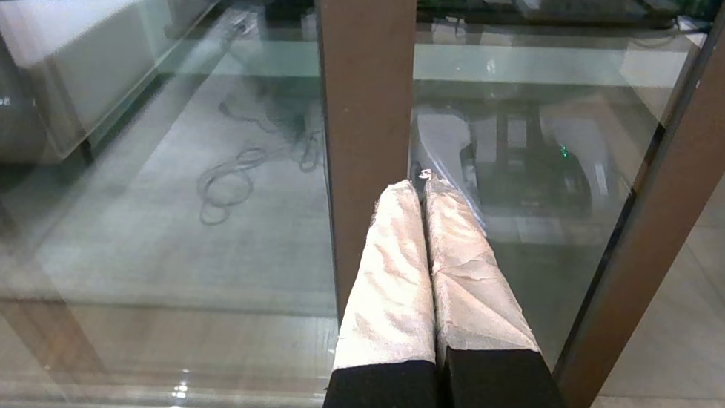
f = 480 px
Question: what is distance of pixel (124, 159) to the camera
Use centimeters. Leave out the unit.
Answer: 58.1

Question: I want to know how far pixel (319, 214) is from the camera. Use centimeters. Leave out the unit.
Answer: 61.7

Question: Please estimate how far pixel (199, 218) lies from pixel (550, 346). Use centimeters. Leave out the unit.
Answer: 61.8

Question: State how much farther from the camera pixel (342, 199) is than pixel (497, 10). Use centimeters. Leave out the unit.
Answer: 9.9

